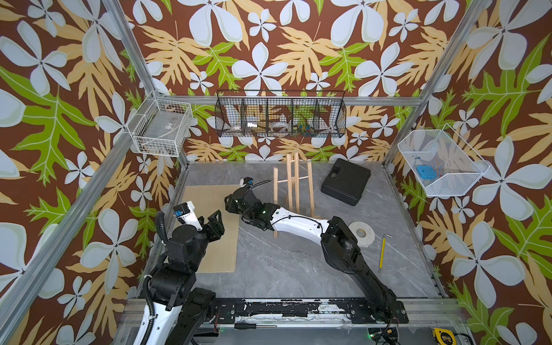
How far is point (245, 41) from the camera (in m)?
0.78
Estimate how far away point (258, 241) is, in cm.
93.2
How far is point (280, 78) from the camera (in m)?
0.89
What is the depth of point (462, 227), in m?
0.75
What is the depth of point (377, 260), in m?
0.88
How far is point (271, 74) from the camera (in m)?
0.88
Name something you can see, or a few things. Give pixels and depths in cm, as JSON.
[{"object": "black plastic case", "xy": [350, 178], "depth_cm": 110.3}, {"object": "white tape roll in basket", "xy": [280, 126], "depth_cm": 100.0}, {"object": "black wire basket", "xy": [268, 112], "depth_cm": 98.5}, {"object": "blue sponge", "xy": [427, 172], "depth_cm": 83.2}]
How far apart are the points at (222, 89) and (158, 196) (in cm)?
57.7
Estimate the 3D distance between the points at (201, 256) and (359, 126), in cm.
95.7
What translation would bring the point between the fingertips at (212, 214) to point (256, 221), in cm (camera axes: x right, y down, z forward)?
15.1, 2.2, -2.1
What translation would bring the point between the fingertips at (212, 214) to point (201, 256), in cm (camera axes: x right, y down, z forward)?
1.5, 9.0, -14.6
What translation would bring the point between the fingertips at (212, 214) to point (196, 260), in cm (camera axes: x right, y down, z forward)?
1.1, 9.5, -16.8
